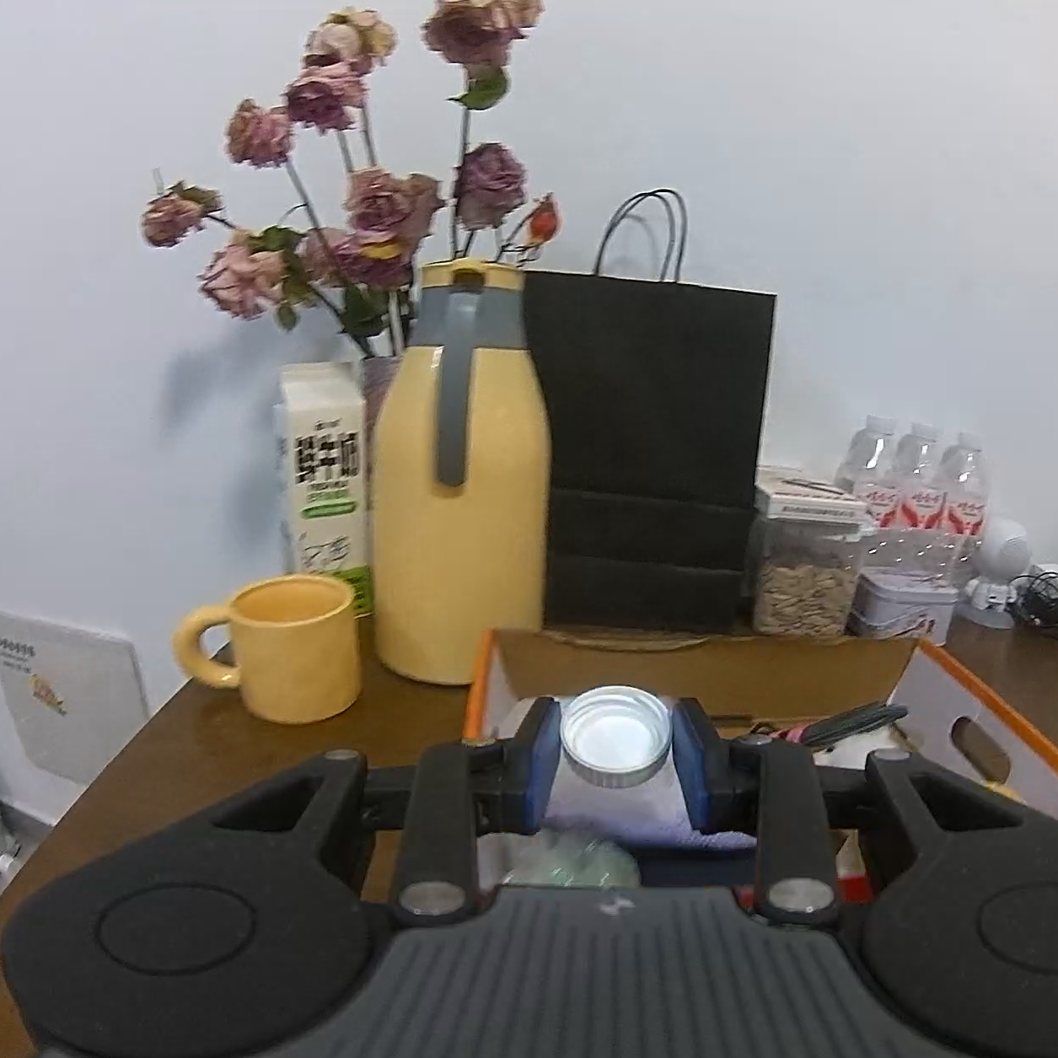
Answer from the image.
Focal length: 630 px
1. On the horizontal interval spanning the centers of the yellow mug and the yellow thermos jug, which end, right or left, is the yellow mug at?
left
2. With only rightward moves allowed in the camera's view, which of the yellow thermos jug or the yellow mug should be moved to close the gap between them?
the yellow mug
